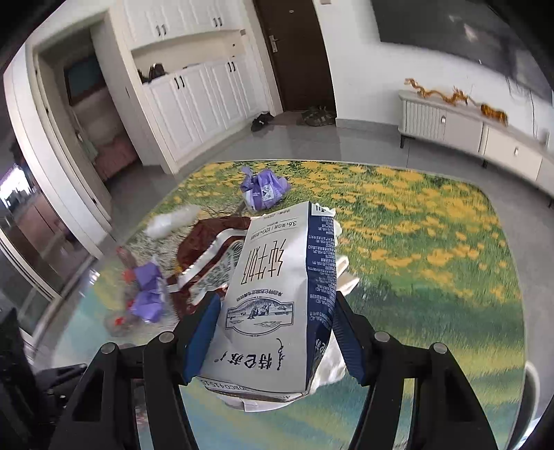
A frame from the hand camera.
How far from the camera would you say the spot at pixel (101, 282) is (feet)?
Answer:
0.9
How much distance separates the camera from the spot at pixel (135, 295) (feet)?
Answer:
0.7
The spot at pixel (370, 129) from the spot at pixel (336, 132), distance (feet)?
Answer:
1.0
